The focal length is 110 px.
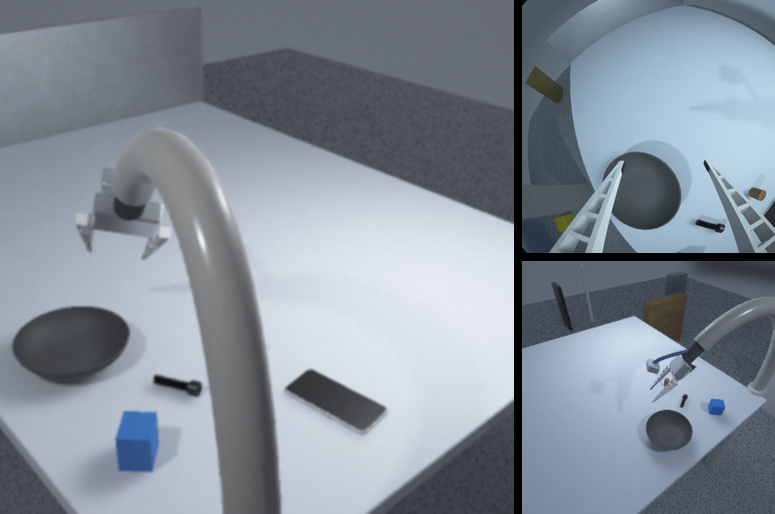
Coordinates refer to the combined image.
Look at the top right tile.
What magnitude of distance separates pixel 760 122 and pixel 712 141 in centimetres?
16.9

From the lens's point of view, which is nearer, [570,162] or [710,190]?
[710,190]

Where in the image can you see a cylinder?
(757, 193)

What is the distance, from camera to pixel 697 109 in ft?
0.897

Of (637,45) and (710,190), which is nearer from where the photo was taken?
(710,190)

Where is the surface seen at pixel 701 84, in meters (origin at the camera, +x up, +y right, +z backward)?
(0.125, 0.154, -0.291)

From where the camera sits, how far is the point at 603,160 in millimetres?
307

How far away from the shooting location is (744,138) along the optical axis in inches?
8.31

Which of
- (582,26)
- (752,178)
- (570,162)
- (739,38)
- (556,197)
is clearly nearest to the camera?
(752,178)

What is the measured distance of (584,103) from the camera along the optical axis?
41.4 cm

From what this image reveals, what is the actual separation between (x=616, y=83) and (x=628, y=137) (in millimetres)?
216

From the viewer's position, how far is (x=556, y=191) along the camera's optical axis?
77.2cm

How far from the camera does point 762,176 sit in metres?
0.162

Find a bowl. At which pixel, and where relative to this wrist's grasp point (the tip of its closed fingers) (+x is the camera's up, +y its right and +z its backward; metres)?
(645, 191), offset (-0.120, -0.027, -0.135)

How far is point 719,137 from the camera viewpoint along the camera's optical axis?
235 millimetres

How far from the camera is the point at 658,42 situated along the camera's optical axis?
41.6cm

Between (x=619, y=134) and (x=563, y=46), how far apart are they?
0.867 m

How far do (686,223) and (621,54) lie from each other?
2.202 ft

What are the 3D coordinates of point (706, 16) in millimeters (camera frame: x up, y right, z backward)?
(782, 385, -438)

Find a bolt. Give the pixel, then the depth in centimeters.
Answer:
[709,225], 15.8 centimeters
